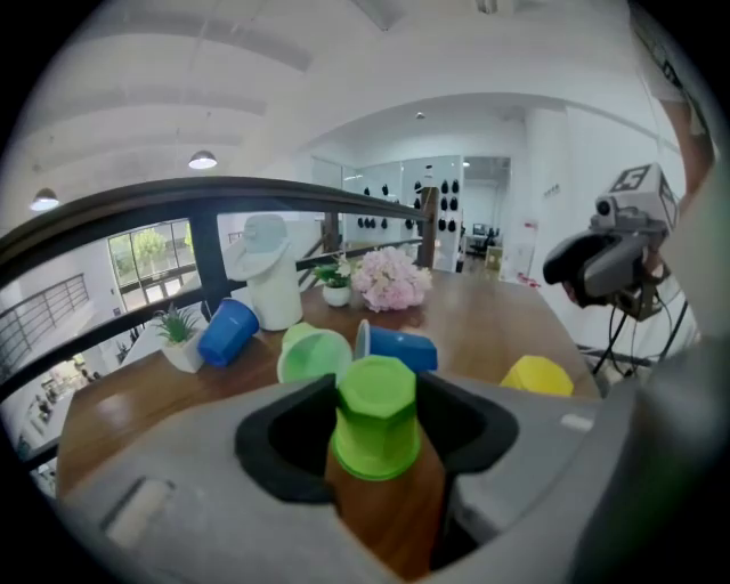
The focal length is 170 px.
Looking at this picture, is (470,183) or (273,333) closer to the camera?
(273,333)

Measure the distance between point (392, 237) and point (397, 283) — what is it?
3640 millimetres

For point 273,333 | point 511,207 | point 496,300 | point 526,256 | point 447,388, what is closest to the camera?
point 447,388

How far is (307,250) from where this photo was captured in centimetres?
220.5

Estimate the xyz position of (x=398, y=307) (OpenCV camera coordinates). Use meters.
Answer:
(0.047, 0.034, 0.326)

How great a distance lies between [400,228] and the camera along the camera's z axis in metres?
3.605

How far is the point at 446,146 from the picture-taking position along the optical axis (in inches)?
98.60

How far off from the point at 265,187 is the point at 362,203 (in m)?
0.377

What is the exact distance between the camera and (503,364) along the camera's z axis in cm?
19.1

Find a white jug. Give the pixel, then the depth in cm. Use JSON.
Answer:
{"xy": [264, 270], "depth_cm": 21.0}

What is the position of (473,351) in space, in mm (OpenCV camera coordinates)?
(144, 90, 221)

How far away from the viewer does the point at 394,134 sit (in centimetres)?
280.0

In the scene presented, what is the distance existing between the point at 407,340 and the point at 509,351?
0.588 feet

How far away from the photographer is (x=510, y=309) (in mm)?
333

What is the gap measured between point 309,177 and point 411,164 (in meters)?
2.041

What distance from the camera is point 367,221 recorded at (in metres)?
3.906

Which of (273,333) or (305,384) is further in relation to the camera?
(273,333)

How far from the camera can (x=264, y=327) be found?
10.20 inches
